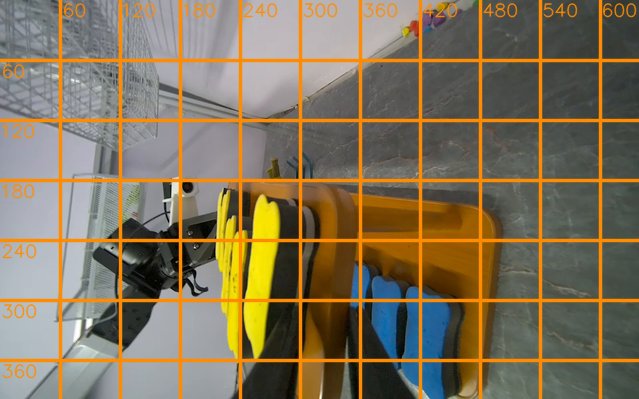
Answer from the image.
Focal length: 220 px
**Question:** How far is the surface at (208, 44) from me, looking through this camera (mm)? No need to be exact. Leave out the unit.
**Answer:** 382

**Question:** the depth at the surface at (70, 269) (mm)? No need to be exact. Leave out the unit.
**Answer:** 436

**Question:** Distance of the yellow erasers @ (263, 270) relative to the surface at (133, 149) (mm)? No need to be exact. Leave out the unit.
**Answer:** 679

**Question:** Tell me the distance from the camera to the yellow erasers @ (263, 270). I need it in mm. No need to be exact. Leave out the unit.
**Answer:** 97

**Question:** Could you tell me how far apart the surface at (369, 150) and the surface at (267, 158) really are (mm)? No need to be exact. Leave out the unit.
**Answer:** 445

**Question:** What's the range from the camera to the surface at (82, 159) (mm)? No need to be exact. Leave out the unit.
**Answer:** 520

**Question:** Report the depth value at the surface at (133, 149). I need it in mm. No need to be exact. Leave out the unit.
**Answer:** 578

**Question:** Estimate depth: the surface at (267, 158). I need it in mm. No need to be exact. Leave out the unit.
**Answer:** 673

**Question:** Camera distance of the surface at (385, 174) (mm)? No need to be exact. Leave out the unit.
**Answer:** 262

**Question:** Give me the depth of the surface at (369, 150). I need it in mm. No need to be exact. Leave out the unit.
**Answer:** 291

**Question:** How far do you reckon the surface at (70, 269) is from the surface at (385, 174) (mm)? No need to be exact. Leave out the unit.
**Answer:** 611

